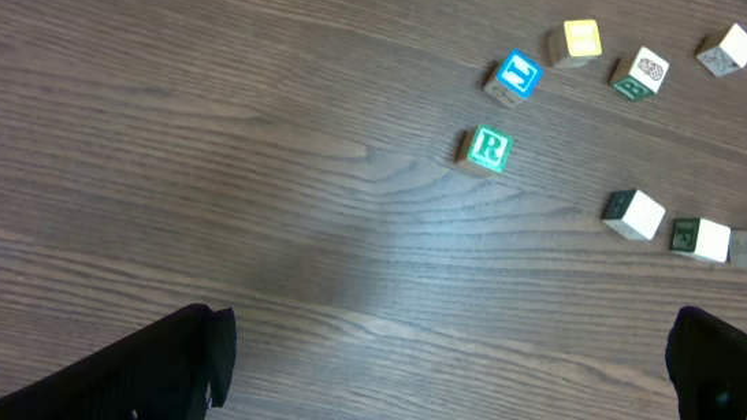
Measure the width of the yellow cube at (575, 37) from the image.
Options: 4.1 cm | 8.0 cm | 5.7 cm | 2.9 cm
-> 4.1 cm
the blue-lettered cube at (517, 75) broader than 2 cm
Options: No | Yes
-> Yes
